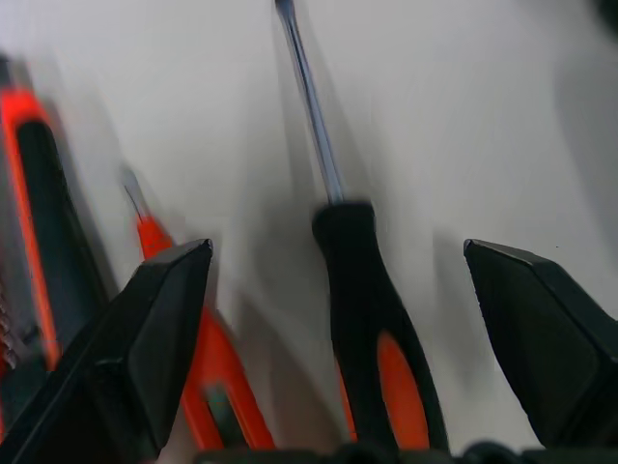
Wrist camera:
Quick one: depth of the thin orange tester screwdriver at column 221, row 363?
10 cm

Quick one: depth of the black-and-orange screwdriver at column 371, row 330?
9 cm

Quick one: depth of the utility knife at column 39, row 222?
10 cm

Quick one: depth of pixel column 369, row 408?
9 cm

